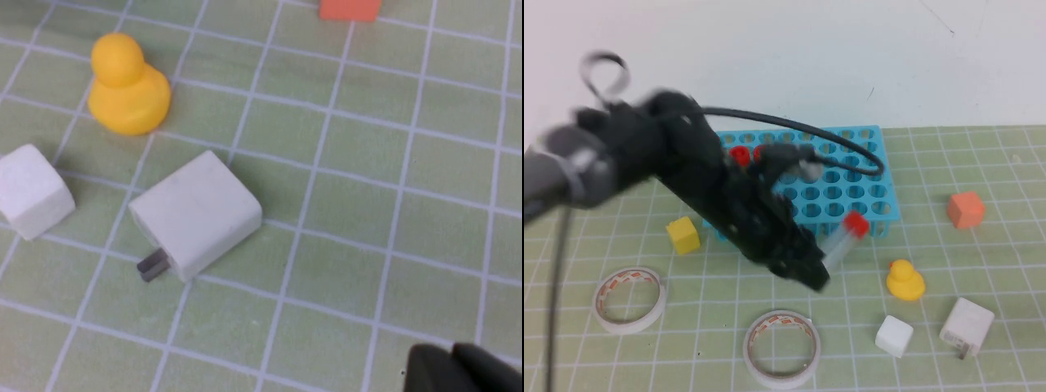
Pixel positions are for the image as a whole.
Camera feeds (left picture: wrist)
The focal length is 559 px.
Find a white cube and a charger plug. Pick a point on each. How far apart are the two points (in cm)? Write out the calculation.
White cube: pixel (25, 188), depth ≈ 29.4 cm
Charger plug: pixel (195, 217), depth ≈ 28.5 cm
Difference across the image ≈ 9.0 cm
Depth difference = 29.4 - 28.5 = 0.9 cm
Total distance = √(difference across the image² + depth difference²) = √(9.0² + 0.9²) = 9.0 cm
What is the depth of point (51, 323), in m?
0.292
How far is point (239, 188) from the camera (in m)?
0.292
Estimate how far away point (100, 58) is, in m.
0.319
